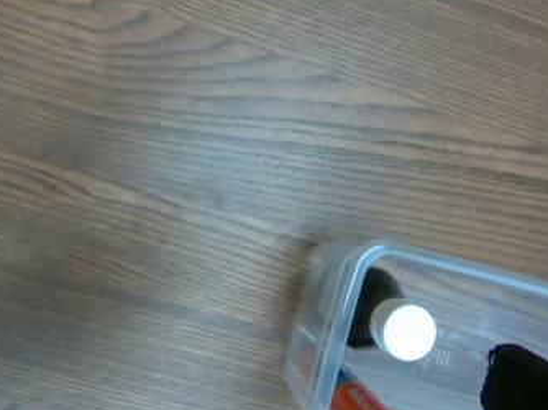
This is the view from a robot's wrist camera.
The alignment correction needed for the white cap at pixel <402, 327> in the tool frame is 9.2 cm right and 12.3 cm down.
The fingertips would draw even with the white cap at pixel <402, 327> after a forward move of 14.6 cm.
